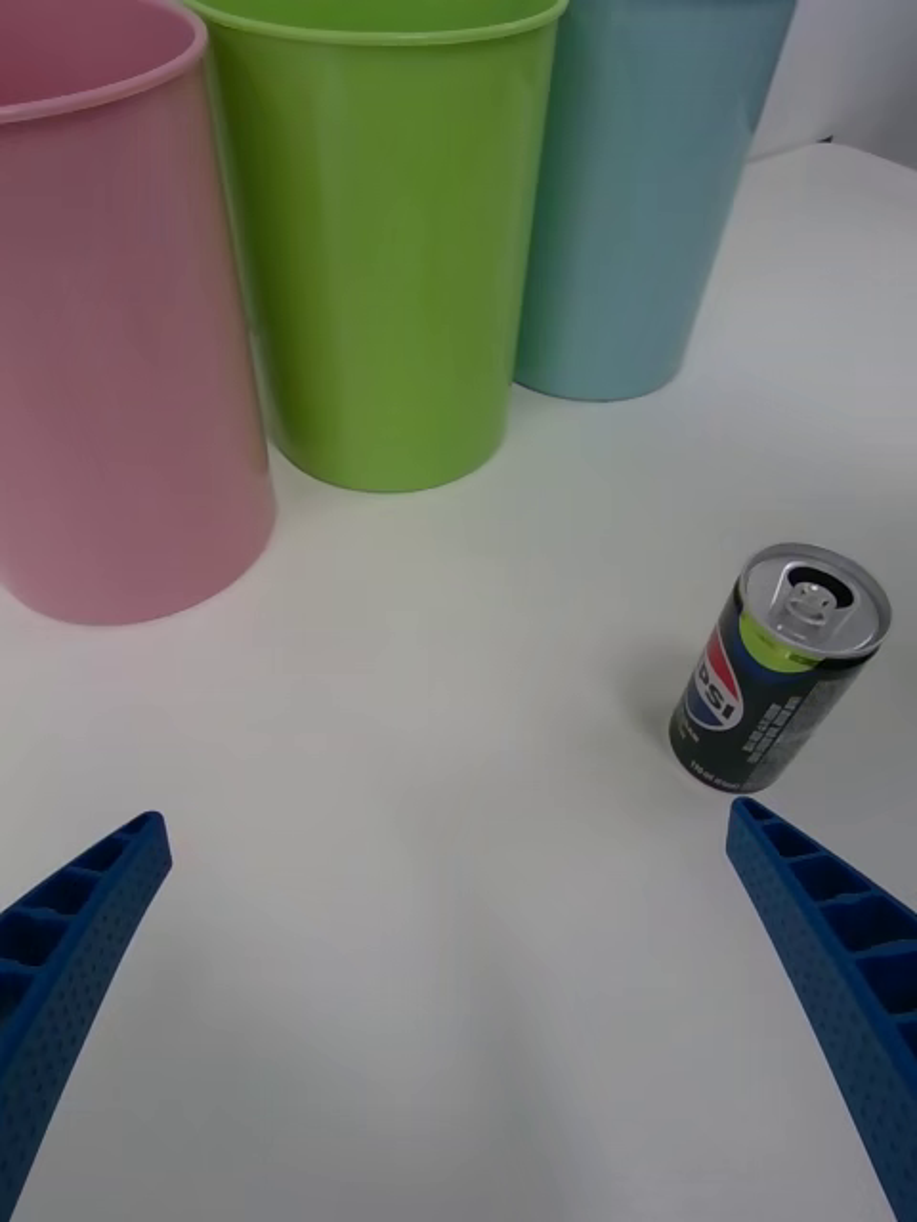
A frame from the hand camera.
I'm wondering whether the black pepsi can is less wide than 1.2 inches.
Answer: No
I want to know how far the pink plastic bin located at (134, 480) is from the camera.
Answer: 12.3 inches
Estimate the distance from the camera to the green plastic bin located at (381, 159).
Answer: 11.8 inches
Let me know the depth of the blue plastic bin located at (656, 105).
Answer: 14.5 inches
